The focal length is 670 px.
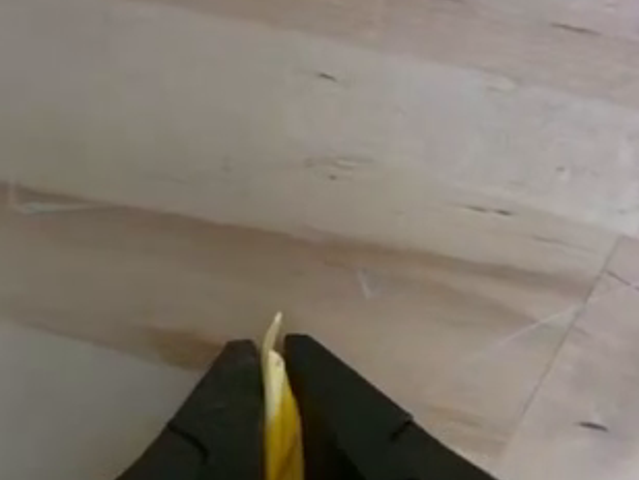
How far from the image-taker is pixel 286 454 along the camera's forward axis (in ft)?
0.28

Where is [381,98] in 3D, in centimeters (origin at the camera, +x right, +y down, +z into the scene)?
(0.8, -2.0, 9.7)

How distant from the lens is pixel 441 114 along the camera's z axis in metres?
0.10

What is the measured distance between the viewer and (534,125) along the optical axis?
3.95 inches

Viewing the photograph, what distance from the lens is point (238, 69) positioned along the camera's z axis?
0.306 feet

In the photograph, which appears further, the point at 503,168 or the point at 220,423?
the point at 503,168

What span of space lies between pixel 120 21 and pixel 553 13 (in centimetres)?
5.8

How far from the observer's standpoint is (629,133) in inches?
4.01

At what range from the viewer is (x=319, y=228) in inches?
4.06

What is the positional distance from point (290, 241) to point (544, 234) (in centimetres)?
3.8

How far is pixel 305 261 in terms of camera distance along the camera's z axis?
105 millimetres

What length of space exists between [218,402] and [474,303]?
48 millimetres

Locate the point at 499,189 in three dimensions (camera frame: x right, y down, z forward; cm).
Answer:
(2.5, -0.7, 10.3)

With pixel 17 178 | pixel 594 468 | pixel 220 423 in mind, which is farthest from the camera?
pixel 594 468

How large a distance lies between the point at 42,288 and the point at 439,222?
63 millimetres

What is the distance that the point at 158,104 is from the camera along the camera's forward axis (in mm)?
94

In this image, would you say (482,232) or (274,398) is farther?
(482,232)

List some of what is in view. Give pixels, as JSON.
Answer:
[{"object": "yellow packet", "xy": [278, 460]}]
